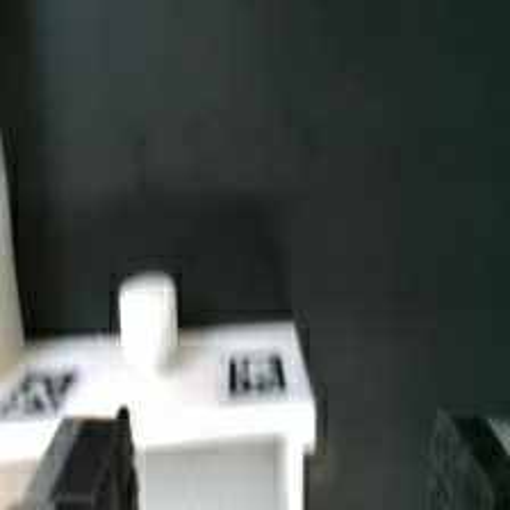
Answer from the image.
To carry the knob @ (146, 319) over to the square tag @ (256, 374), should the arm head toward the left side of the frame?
no
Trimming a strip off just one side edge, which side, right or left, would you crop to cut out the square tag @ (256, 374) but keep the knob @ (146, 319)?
right
